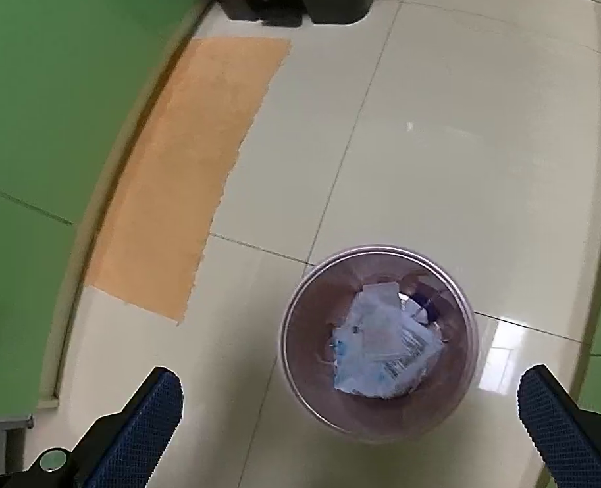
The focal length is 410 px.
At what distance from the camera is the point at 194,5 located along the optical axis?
2.737 feet

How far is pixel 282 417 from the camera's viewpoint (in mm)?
610

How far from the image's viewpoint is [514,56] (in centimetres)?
64.2

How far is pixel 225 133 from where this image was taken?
0.768 meters

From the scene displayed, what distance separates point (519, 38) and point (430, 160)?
35.1cm

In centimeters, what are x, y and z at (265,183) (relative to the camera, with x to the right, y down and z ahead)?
(-6.3, -10.8, 71.5)

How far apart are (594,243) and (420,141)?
13.50 inches

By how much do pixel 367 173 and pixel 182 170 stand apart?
1.198ft

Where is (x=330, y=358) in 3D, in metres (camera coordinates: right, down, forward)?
(0.040, 0.157, 0.541)

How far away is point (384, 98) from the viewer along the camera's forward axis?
69.2cm

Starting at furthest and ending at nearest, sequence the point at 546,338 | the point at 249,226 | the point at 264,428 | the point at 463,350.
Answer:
1. the point at 249,226
2. the point at 264,428
3. the point at 546,338
4. the point at 463,350

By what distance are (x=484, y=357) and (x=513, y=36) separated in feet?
2.041

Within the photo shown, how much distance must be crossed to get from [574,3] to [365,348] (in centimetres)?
86.6

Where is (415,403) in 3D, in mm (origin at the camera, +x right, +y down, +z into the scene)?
(133, 191, 442)

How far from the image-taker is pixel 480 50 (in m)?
0.664

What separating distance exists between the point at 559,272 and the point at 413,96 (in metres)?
0.398

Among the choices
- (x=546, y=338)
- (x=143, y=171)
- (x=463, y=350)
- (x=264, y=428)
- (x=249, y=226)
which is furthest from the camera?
(x=143, y=171)

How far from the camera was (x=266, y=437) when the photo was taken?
0.610 m

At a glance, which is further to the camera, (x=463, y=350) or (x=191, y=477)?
(x=191, y=477)

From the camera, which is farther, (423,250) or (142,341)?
(142,341)

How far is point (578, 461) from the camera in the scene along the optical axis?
0.064 m

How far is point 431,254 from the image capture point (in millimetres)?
605

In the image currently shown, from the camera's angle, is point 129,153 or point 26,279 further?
point 129,153
